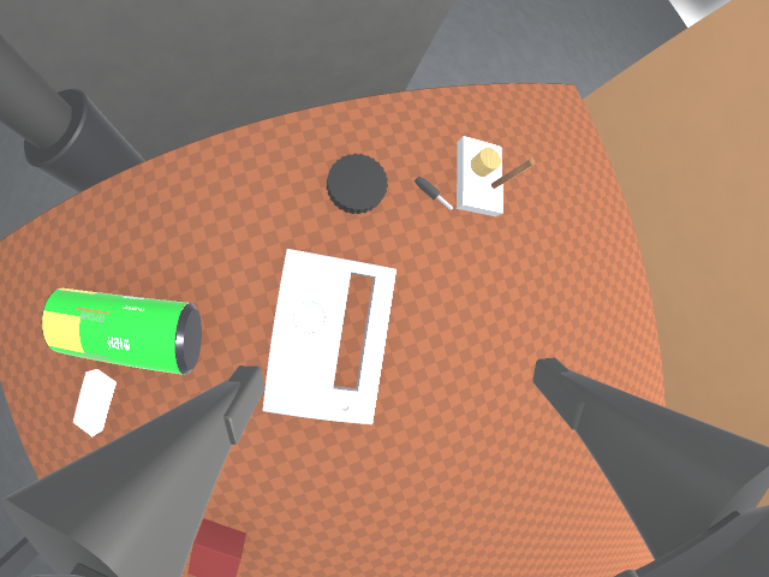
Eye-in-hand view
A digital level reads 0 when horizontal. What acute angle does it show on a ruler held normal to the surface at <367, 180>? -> Approx. 90°.
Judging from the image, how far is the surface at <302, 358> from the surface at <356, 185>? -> Approx. 15 centimetres.
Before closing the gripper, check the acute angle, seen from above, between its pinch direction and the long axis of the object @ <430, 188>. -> Approx. 38°.
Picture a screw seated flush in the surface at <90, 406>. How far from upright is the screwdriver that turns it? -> Approx. 1°.
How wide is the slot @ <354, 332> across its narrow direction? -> Approx. 2 centimetres.
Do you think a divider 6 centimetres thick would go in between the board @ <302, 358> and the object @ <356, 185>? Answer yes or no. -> No.
